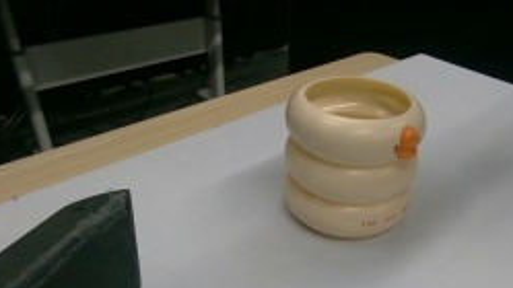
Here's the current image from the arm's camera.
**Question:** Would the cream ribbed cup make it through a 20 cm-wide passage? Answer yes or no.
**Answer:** yes

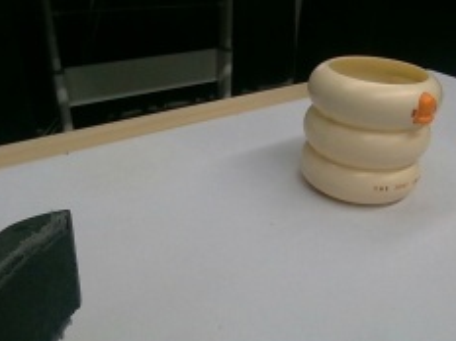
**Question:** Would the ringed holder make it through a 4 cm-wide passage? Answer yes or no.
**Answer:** no

